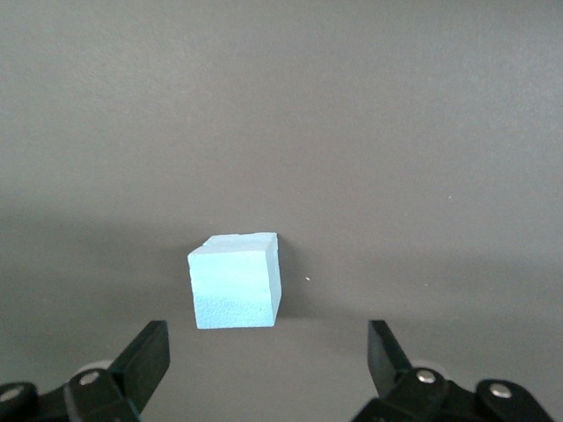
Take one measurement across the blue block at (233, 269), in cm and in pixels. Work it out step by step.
True span ≈ 7.5 cm
Edges: (232, 235), (237, 326)
Span in the image = √((237 − 232)² + (326 − 235)²) = 91 px
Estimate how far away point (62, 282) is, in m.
0.323
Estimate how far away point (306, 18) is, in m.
0.275
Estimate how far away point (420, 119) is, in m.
0.282
